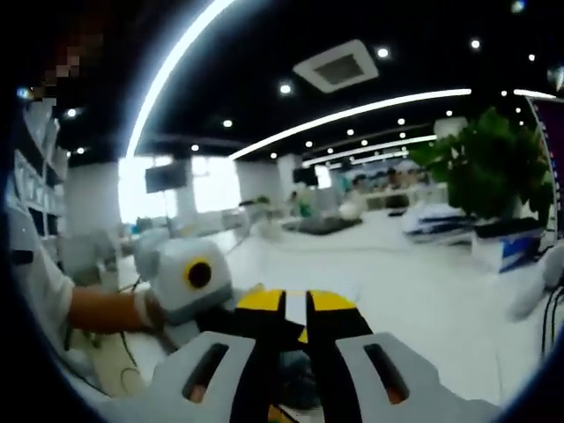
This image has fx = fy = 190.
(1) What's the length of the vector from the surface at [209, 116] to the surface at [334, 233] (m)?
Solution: 3.77 m
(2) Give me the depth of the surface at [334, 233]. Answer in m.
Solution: 0.69 m
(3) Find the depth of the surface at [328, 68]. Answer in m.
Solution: 2.12 m
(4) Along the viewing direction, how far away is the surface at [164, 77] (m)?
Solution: 1.42 m
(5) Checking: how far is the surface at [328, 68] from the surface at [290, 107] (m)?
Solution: 1.55 m
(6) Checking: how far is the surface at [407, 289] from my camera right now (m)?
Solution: 0.22 m
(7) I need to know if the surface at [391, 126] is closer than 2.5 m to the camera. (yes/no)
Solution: No
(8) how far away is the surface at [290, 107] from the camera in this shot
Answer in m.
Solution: 3.57 m
